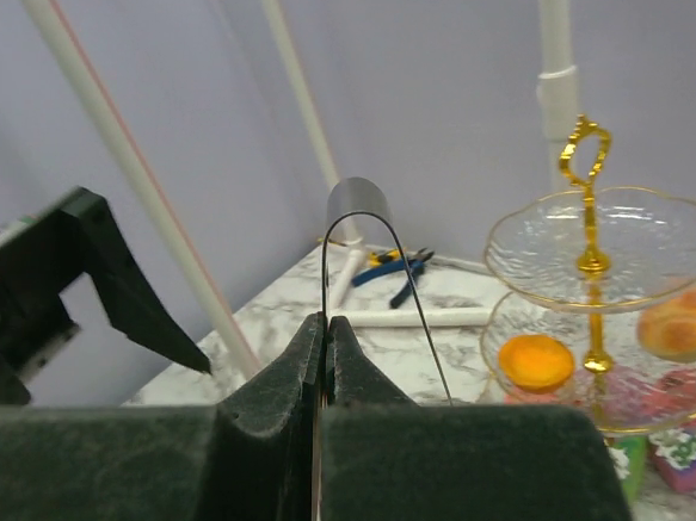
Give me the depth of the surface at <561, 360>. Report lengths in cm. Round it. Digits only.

40

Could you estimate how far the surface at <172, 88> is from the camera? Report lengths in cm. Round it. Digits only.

80

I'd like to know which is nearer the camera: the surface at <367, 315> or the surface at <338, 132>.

surface at <367, 315>

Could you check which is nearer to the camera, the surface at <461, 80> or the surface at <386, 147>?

surface at <461, 80>

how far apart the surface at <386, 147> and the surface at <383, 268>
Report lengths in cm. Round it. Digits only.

21

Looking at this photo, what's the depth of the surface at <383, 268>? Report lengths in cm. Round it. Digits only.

84

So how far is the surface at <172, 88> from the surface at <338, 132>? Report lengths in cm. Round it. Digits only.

29

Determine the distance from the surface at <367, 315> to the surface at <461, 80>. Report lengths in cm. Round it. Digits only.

36

